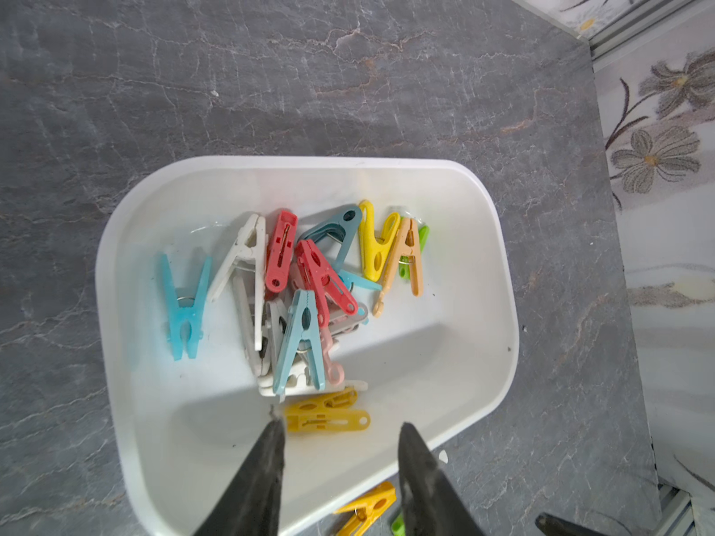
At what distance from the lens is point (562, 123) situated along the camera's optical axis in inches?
17.44

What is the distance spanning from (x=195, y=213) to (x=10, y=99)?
0.336ft

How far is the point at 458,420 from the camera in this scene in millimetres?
194

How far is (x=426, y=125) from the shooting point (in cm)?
29.7

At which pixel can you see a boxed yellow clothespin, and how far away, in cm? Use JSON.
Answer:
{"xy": [325, 416], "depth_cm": 19.1}

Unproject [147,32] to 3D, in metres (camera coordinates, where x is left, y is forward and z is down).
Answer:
(0.130, 0.176, -0.137)

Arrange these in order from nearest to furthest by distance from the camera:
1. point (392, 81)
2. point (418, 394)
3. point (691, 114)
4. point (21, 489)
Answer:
point (21, 489) < point (418, 394) < point (392, 81) < point (691, 114)

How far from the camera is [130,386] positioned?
0.11 metres

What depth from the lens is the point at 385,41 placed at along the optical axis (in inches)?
11.00

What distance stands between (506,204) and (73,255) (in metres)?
0.38

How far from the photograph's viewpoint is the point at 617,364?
0.46 m

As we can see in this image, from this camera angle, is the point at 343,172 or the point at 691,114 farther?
the point at 691,114

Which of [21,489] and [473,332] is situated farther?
[473,332]

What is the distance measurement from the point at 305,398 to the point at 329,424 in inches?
0.91

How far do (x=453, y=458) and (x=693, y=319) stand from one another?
0.51 meters

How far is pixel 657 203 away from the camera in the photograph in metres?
0.53

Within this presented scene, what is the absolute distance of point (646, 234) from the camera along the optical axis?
542mm

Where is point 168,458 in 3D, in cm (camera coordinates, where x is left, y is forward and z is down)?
(9.4, 14.3, 8.9)
